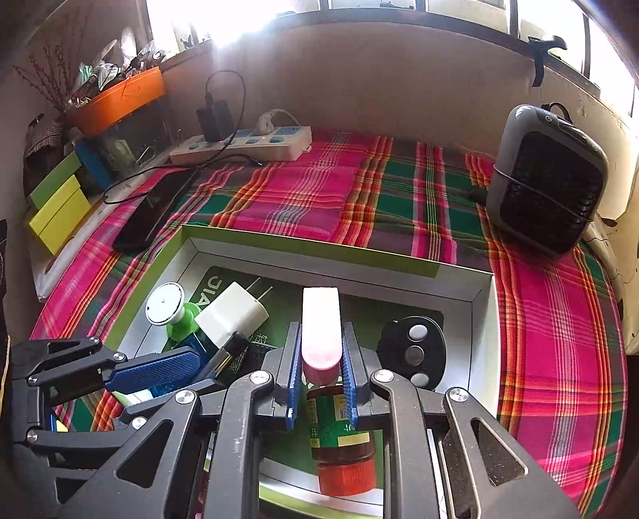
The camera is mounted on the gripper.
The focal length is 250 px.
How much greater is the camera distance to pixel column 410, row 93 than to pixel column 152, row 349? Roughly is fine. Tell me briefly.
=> Pixel column 410, row 93 sits 119 millimetres further back.
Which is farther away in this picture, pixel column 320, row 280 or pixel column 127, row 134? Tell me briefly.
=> The more distant is pixel column 127, row 134.
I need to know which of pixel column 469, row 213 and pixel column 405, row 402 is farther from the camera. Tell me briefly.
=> Probably pixel column 469, row 213.
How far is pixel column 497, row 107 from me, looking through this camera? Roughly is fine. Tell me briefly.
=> That's 223 millimetres.
